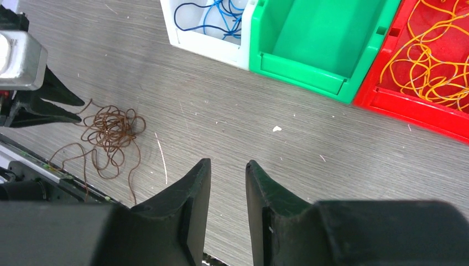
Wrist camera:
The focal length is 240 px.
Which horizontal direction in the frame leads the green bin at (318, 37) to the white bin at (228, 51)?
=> left
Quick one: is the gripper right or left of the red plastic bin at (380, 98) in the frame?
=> left
